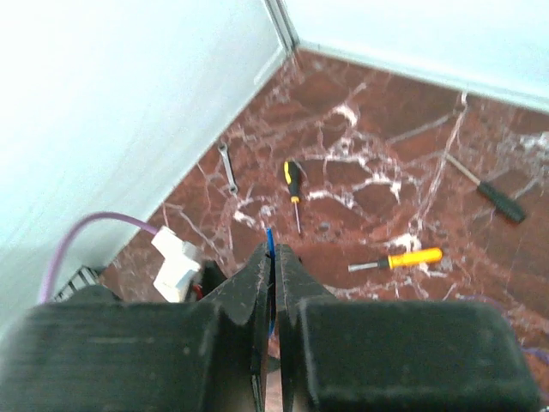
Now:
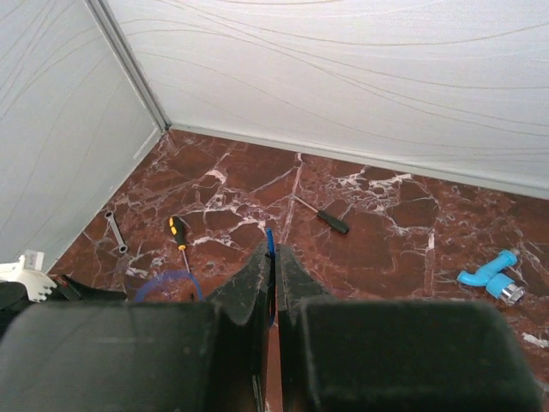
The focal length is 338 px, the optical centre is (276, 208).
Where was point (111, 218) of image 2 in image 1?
[224, 152]
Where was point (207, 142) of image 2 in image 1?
[339, 69]
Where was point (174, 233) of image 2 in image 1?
[288, 181]
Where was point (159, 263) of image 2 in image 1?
[269, 213]
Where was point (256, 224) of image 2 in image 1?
[388, 186]
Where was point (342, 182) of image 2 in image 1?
[527, 143]
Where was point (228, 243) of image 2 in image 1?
[350, 204]
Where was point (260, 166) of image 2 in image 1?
[404, 106]
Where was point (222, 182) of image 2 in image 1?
[352, 123]
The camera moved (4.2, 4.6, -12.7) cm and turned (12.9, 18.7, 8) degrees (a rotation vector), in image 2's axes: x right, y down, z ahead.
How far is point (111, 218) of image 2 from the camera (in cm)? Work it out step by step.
Match in image 1: (224, 152)
Lens distortion: small
With the camera's turn undone = (224, 152) rotated by (-12.9, -18.7, -8) degrees = (99, 244)
Parallax in y = 244 - 218 = 26 px
Pixels from centre = 244 - 208 = 36 px
Depth = (focal length * move down - pixels from centre * move ahead) / parallax = (338 * 4.6 - 36 * (-12.7)) / 26 = (1554.8 - (-457.2)) / 26 = 2012 / 26 = 77.4 cm
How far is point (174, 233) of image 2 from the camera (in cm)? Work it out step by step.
Match in image 1: (288, 181)
Lens distortion: small
With the camera's turn undone = (288, 181) rotated by (-12.9, -18.7, -8) degrees = (176, 265)
Parallax in y = 265 - 233 = 32 px
Pixels from centre = 265 - 208 = 57 px
Depth = (focal length * move down - pixels from centre * move ahead) / parallax = (338 * 4.6 - 57 * (-12.7)) / 32 = (1554.8 - (-723.9)) / 32 = 2278.7 / 32 = 71.2 cm
